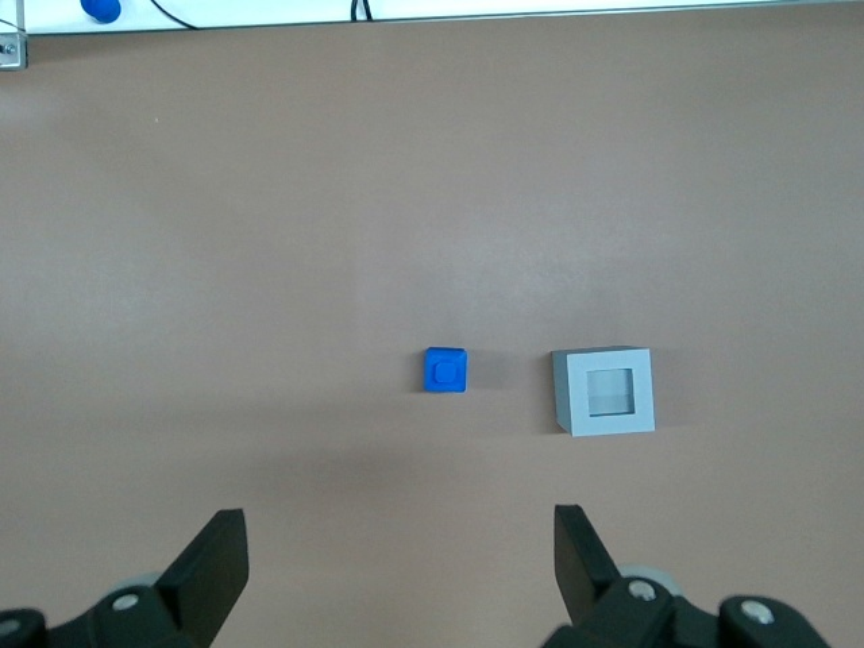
> how wide the small bright blue plastic block near (446, 367) is in inches?
~1.8 inches
> How far is the small bright blue plastic block near (446, 367) from where the picture was taken in inches?
~22.7 inches
